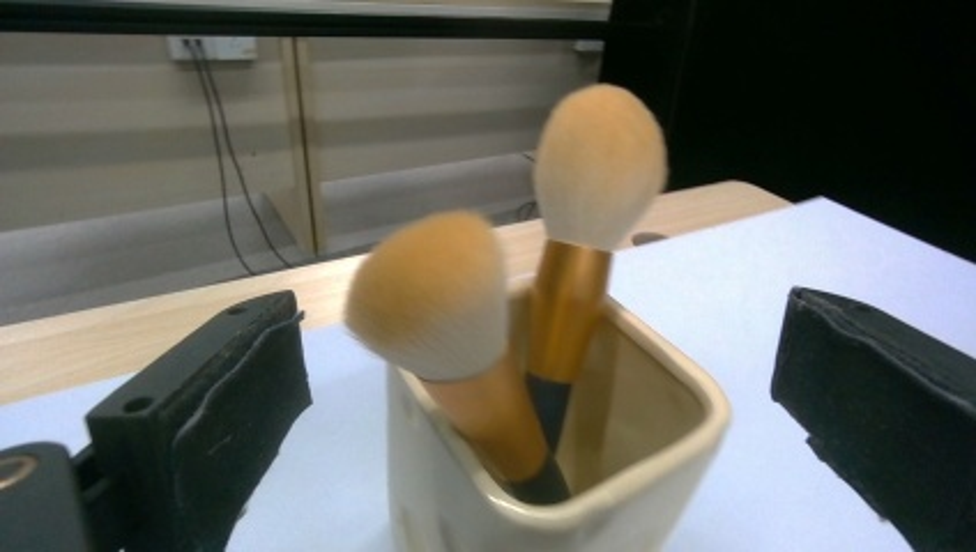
- Kindly provide the distance between the gold ferrule near <567, 295> and the makeup brush near <429, 297>.
a: 8.2 centimetres b: 13.0 centimetres
- a: 8.2 centimetres
- The makeup brush near <429, 297> or the gold ferrule near <567, 295>, which one's closer?
a: the makeup brush b: the gold ferrule
- a: the makeup brush
- Check whether the gold ferrule near <567, 295> measures more than 4 centimetres from side to side.
a: Yes b: No
- b: No
- Tell me how far into the scene the cream square cup sits, measured from the camera.
a: 73.1 centimetres b: 34.9 centimetres c: 16.7 centimetres
- c: 16.7 centimetres
- Length of the gold ferrule near <567, 295> (longest side)?
a: 4.4 centimetres b: 9.5 centimetres
- a: 4.4 centimetres
